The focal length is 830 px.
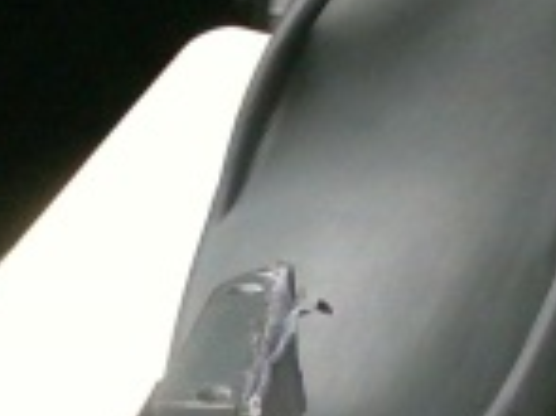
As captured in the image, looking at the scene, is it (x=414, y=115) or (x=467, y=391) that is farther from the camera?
(x=414, y=115)

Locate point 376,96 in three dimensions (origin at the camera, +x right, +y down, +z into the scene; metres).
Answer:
(0.028, -0.031, 0.235)

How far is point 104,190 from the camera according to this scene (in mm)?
531

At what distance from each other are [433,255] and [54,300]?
0.338 metres

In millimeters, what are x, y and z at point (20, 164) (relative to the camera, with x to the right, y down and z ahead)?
(-419, -68, 1437)

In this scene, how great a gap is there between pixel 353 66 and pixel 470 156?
51 mm

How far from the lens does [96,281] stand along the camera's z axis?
48.3 cm

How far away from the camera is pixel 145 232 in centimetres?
49.3

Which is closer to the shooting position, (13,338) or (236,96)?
(13,338)

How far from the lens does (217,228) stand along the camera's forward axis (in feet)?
0.762

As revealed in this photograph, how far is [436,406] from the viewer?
0.171 meters

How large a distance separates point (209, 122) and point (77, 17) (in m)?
0.980

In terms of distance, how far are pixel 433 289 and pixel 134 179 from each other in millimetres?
360

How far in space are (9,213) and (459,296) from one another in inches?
53.12

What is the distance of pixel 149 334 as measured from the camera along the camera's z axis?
444 millimetres

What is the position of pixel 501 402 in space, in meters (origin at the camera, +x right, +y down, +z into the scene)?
(0.047, 0.041, 0.165)

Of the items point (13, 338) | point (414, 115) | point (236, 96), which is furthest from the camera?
point (236, 96)

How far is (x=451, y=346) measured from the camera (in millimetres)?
178

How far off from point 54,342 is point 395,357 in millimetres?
324

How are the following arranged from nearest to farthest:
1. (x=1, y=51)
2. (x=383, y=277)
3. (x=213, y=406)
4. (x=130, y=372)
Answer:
(x=213, y=406)
(x=383, y=277)
(x=130, y=372)
(x=1, y=51)

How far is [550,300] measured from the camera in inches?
6.84

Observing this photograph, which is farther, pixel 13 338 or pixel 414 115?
pixel 13 338

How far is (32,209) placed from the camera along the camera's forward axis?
4.799ft
